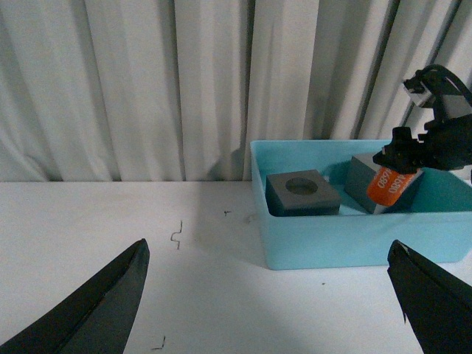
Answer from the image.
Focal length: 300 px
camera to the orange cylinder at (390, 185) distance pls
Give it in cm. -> 37.5 centimeters.
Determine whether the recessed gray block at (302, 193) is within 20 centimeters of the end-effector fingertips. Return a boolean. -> False
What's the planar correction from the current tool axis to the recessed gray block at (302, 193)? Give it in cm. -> 9.7 centimeters right, 17.9 centimeters down.
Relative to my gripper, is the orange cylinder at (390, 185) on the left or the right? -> Right.
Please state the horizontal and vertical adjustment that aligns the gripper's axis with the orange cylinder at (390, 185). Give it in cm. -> 19.0 centimeters right, 12.3 centimeters down.
